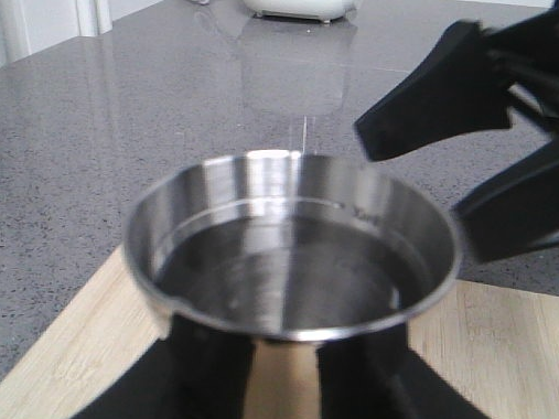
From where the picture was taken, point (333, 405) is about 7.2 cm away.
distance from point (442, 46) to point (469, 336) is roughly 14.0 cm
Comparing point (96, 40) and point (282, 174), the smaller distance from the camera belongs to point (282, 174).
